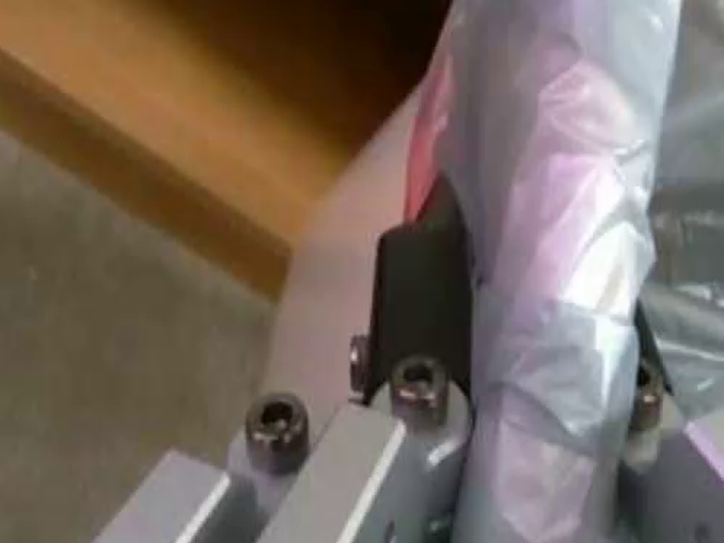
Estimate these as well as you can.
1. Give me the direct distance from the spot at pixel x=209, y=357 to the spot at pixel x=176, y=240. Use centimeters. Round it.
6 centimeters
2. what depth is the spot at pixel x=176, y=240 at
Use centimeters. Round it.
50 centimeters
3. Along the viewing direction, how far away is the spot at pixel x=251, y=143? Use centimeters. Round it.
48 centimeters
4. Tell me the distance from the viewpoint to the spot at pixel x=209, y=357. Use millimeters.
487 millimeters
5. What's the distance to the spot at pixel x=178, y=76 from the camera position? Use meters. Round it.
0.47 meters
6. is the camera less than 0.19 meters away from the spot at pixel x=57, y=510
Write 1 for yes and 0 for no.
0
